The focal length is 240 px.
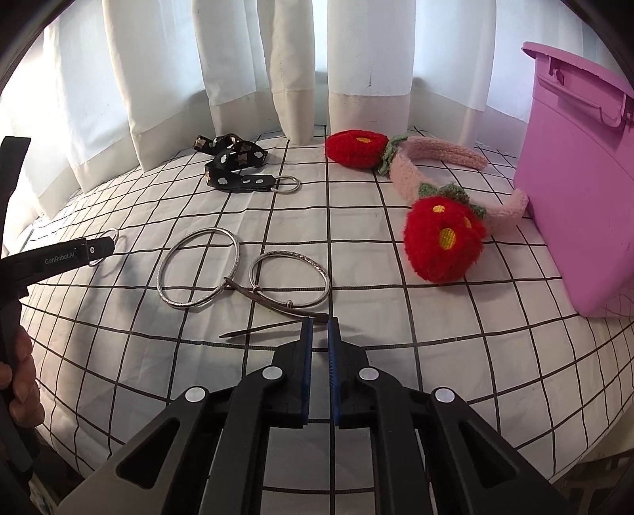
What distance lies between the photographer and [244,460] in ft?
0.133

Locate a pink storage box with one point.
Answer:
(578, 178)

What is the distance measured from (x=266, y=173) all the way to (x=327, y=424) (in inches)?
8.72

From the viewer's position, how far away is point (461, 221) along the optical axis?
0.423ft

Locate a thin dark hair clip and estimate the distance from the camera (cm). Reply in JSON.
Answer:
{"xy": [273, 304], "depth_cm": 13.9}

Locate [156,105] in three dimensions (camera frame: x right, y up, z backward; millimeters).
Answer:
(-223, 226, -224)

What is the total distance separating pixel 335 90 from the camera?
210 millimetres

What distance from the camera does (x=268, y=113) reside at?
279mm

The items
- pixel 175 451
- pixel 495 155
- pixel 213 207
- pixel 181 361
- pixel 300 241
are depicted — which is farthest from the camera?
pixel 495 155

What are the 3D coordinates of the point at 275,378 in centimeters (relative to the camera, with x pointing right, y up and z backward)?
(-1.3, -3.4, -7.0)

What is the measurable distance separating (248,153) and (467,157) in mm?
249

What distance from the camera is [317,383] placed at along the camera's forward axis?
11.4cm

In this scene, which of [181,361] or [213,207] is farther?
[213,207]

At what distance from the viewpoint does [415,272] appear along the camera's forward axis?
0.493ft

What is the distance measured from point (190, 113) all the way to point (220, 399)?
0.380 meters

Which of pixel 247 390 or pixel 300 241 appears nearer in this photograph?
pixel 247 390

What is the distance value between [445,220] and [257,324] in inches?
4.98

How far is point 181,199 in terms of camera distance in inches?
8.64

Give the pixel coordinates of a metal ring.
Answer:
(298,187)

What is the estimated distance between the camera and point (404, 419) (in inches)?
2.11
